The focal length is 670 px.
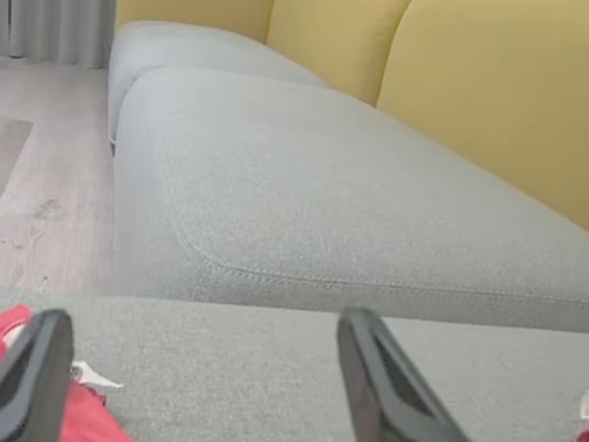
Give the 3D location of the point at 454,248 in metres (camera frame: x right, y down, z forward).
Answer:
(0.156, 0.029, 0.684)

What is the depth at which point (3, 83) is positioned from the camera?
8.834ft

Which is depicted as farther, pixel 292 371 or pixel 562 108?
pixel 562 108

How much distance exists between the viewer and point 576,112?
102.2cm

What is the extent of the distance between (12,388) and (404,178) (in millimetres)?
787

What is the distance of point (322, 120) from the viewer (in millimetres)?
1129

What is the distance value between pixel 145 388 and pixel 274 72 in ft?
4.97

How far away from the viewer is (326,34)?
2074mm

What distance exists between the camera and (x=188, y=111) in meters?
1.05

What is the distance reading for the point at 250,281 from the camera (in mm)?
583

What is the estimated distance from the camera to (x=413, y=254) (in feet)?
2.16

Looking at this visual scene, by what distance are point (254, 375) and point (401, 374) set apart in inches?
9.96

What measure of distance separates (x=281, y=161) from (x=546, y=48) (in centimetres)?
53.8

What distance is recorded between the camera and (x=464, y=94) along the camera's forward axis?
1321mm

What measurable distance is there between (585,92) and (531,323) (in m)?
0.48

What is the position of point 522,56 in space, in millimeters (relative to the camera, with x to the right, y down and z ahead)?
(368, -266, 1171)

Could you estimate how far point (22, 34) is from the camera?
133.16 inches

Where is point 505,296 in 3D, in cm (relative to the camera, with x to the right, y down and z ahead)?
(19.6, 7.3, 65.5)

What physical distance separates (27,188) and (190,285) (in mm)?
1164
